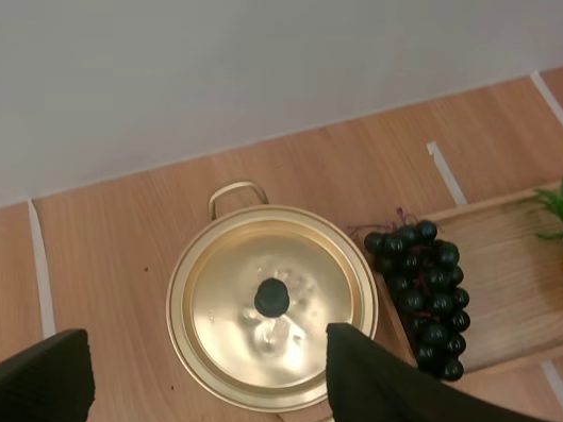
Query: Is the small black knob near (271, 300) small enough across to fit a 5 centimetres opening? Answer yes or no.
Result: Yes
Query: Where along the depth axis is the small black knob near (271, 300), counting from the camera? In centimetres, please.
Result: 31.0 centimetres
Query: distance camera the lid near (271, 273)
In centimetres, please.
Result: 34.0 centimetres
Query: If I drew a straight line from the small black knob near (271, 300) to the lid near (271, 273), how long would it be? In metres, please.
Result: 0.035 metres
